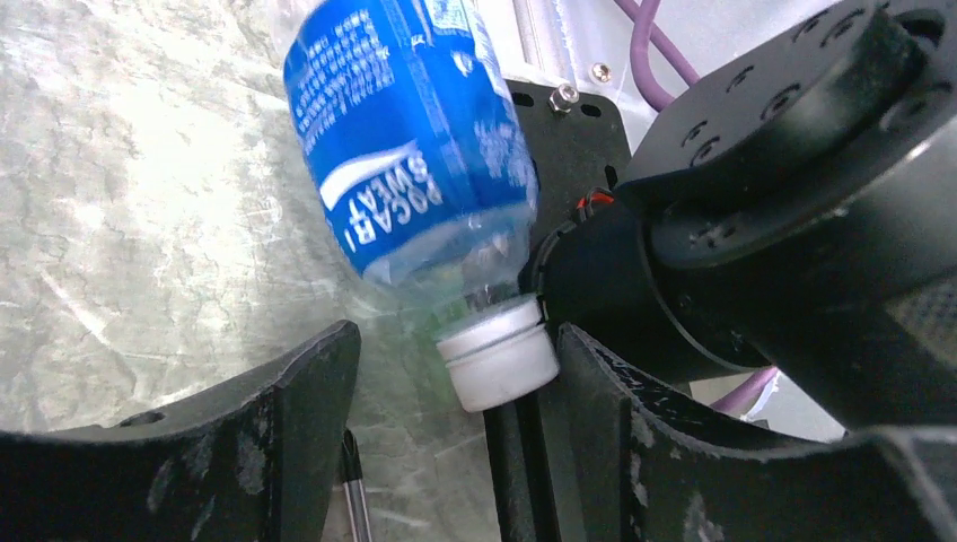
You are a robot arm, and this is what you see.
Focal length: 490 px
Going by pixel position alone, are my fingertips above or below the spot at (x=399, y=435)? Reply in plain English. In the camera image, the fingertips are above the spot at (x=399, y=435).
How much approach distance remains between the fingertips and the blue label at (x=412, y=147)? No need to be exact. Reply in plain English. Counting only the direction the gripper points, the blue label at (x=412, y=147) is ahead of the jaw tips by 2 cm.
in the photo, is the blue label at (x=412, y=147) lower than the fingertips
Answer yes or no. No.
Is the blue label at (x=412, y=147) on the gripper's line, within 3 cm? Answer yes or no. no
